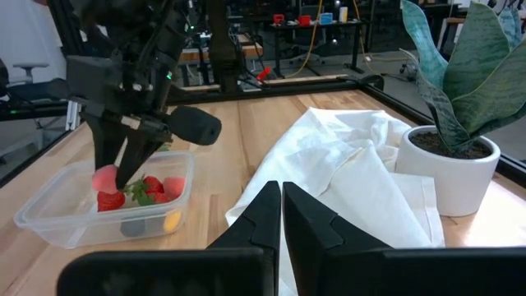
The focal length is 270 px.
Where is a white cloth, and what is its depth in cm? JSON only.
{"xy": [333, 154], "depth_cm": 38.9}
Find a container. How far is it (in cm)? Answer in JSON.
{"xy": [103, 227], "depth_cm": 27.5}
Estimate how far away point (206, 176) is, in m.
0.412
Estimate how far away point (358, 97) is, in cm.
71.5
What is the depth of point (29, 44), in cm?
270.7
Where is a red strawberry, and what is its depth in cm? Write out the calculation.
Location: (110, 201)
Edges: (98, 201), (124, 201)
Size in the image = 124 - 98 = 26 px
Physical size ~ 2.9 cm
Depth = focal length * physical size / size in the image = 270 * 2.9 / 26 = 30.1 cm
